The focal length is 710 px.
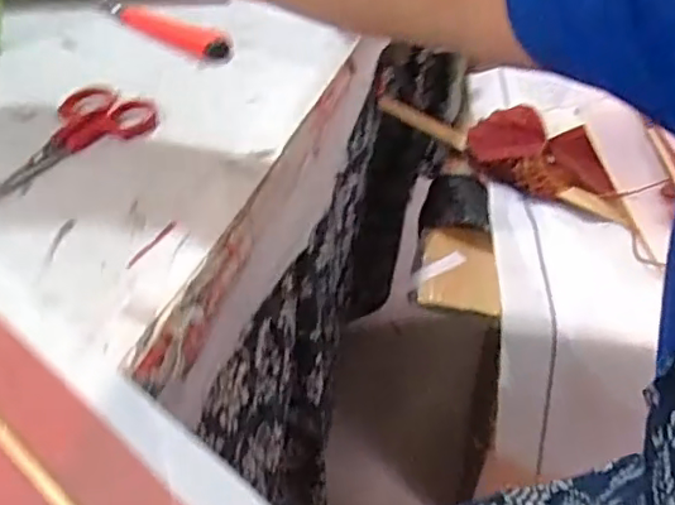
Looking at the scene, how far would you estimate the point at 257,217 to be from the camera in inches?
16.81

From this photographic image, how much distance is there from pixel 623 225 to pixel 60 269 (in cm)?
56.2

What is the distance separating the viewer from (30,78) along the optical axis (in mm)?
546

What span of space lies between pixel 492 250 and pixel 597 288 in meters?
0.110

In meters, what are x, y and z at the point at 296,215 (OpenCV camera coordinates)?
(-0.029, -0.026, 0.499)

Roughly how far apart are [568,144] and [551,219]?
0.397 ft

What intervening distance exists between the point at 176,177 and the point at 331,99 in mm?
159

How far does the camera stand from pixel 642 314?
61.1 centimetres

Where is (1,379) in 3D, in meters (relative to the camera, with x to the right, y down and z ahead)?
(-0.147, 0.056, 0.314)

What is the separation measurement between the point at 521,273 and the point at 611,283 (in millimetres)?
82

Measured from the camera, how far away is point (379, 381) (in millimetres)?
1341

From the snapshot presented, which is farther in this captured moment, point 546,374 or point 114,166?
point 546,374

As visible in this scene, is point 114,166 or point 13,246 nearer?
point 13,246

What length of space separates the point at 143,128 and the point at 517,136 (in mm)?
488

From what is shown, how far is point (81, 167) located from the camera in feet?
1.412

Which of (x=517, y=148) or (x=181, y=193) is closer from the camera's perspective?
(x=181, y=193)

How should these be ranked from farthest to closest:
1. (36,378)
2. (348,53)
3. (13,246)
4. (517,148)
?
(517,148), (348,53), (13,246), (36,378)

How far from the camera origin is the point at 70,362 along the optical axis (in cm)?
32.5

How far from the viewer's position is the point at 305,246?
529mm

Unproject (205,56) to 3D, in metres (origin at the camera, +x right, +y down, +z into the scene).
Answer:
(-0.101, -0.151, 0.542)

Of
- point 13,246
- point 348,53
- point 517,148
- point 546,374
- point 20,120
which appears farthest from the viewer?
point 517,148

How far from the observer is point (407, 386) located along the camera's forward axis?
1.360 m

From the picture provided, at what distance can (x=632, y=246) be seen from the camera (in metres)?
0.693
